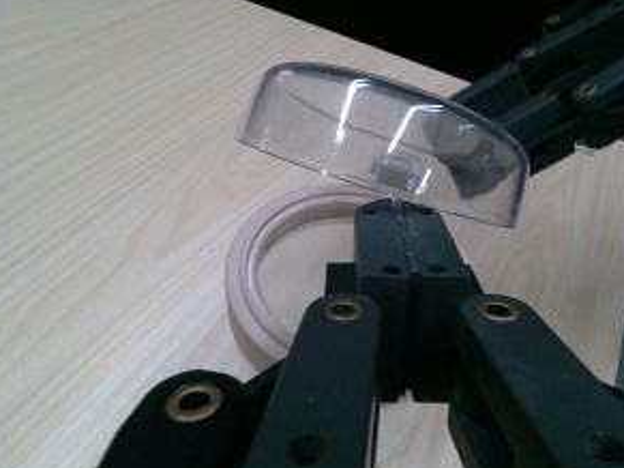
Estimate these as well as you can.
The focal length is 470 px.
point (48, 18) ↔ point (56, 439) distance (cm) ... 40.1
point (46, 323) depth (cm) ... 23.9
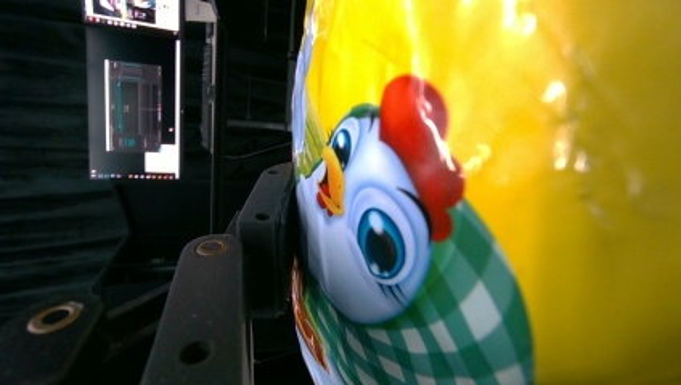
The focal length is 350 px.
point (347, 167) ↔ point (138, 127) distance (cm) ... 185.4
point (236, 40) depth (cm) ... 118.5
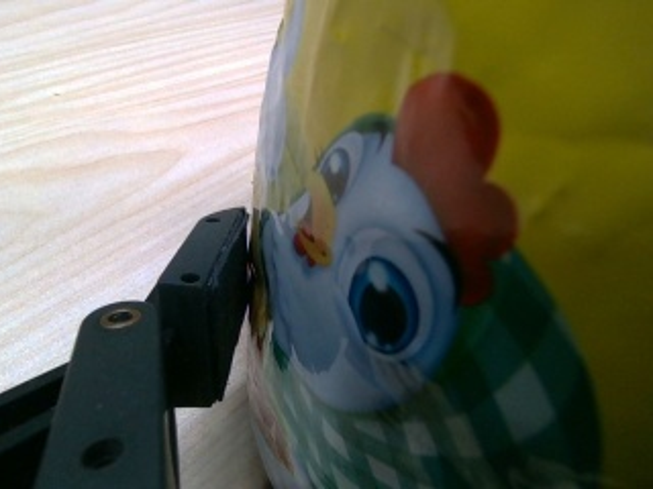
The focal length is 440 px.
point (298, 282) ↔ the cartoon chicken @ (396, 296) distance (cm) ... 1.9
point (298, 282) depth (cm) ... 6.6
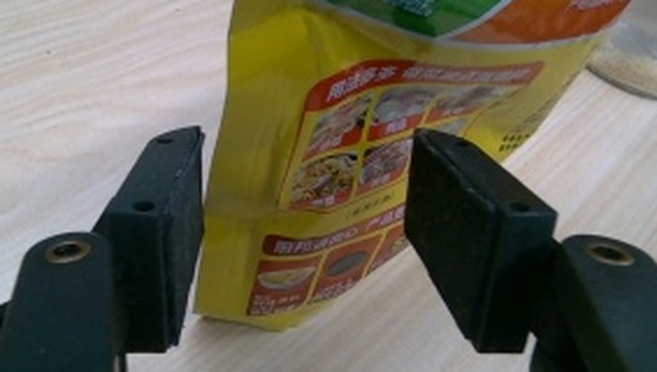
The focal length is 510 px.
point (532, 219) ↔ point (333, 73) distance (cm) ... 3.7
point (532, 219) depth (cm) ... 7.9
